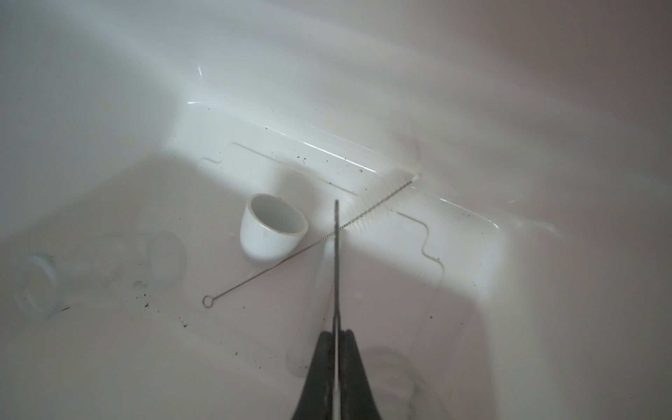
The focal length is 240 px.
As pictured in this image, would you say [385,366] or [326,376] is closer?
[326,376]

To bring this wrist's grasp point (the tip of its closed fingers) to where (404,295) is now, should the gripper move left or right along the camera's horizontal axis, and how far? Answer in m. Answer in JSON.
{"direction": "right", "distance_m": 0.054}

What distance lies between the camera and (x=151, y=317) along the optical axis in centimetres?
20.9

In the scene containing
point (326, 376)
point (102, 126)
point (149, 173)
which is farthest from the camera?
point (149, 173)

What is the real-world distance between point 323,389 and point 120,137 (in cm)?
20.1

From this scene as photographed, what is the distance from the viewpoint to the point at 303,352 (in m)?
0.189

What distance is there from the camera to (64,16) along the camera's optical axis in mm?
116

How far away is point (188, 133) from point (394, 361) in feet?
0.780

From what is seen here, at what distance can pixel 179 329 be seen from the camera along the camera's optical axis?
0.674 ft

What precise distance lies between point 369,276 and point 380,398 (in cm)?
9.0

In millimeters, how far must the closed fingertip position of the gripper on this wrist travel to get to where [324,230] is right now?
95

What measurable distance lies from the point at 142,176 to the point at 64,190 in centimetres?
4.8

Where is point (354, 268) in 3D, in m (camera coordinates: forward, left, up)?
(0.180, -0.016, -0.042)

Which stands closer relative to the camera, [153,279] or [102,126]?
[102,126]

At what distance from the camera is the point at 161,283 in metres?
0.205

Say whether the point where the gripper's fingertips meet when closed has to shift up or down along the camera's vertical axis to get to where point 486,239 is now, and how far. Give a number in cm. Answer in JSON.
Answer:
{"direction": "up", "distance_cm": 3.1}

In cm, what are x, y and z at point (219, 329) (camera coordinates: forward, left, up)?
(19.9, 9.6, -9.4)

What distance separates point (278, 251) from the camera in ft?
0.512

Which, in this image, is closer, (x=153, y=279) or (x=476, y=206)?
(x=476, y=206)

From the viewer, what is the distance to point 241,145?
0.189m

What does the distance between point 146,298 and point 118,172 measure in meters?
0.105

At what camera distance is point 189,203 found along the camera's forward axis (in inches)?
7.78

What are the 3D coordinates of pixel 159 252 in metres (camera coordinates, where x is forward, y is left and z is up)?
(0.204, 0.151, -0.034)

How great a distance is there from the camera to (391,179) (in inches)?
6.75

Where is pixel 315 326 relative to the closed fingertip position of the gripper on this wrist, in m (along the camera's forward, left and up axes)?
(0.091, 0.013, -0.035)

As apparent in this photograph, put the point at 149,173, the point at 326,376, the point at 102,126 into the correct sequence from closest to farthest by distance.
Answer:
1. the point at 326,376
2. the point at 102,126
3. the point at 149,173

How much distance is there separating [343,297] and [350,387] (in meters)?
0.118
